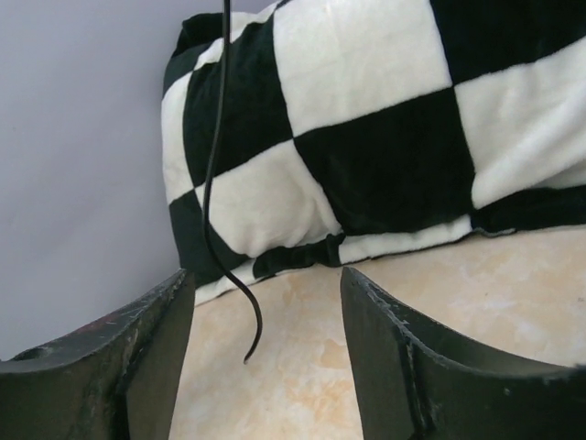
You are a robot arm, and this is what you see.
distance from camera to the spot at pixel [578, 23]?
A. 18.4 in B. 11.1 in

B. 11.1 in

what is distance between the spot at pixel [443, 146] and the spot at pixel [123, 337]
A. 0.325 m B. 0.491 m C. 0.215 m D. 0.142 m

A. 0.325 m

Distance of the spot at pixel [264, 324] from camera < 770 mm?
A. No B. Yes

B. Yes

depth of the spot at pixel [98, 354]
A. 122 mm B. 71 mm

B. 71 mm

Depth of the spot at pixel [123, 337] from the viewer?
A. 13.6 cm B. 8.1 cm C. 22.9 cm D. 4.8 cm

B. 8.1 cm

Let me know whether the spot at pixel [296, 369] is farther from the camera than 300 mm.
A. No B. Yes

B. Yes

